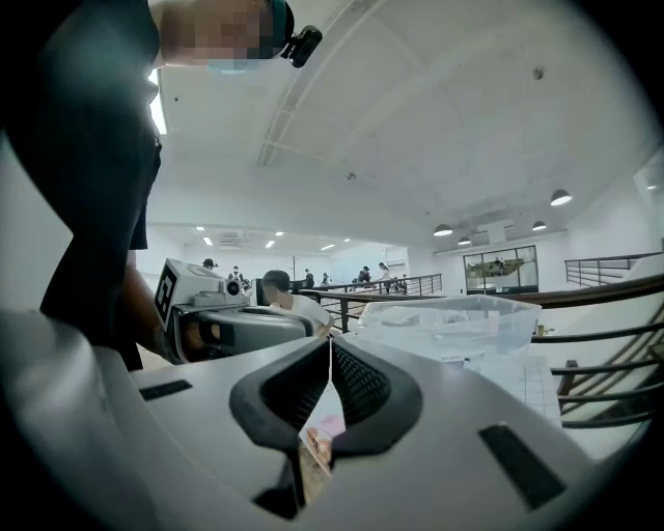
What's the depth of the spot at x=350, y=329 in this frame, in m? 1.637 metres
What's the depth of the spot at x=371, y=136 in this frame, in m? 2.319 metres
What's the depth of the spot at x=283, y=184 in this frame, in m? 2.999 metres
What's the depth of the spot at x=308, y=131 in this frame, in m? 2.132 metres
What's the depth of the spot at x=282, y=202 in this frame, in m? 3.059 metres
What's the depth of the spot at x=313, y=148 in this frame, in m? 2.529 metres
